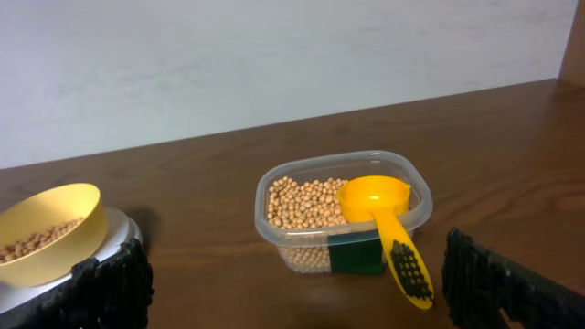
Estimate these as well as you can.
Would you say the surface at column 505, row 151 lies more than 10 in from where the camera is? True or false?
True
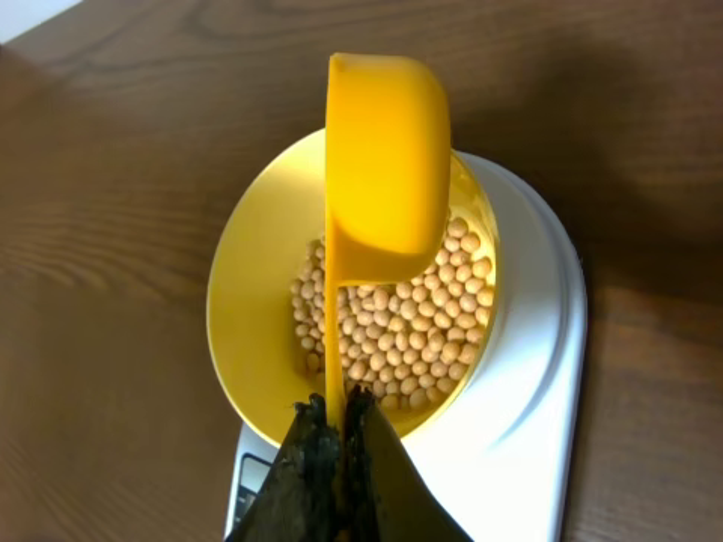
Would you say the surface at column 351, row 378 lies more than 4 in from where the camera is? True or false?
True
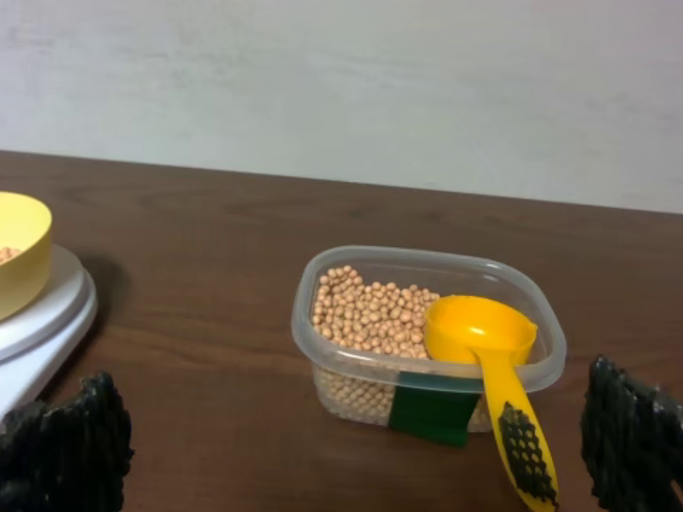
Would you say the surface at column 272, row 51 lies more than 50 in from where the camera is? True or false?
False
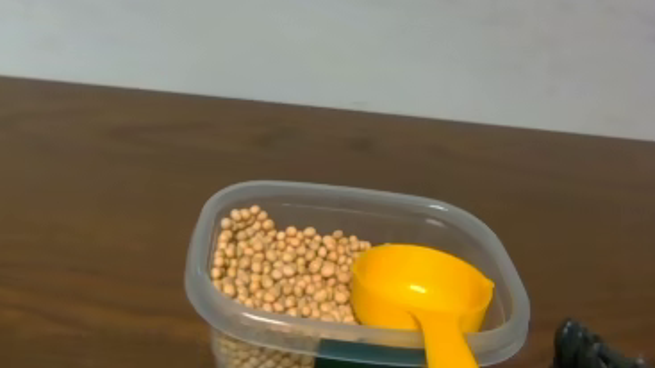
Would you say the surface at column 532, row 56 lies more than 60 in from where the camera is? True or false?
False
